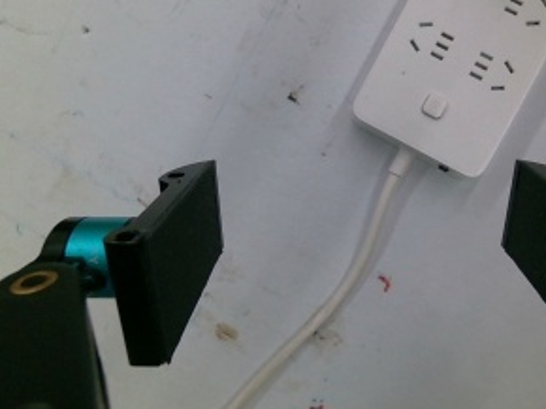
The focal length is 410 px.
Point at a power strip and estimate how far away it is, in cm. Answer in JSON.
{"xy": [490, 6], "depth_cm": 23.5}
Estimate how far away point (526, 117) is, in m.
0.261
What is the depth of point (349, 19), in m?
0.269
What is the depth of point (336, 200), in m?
0.271
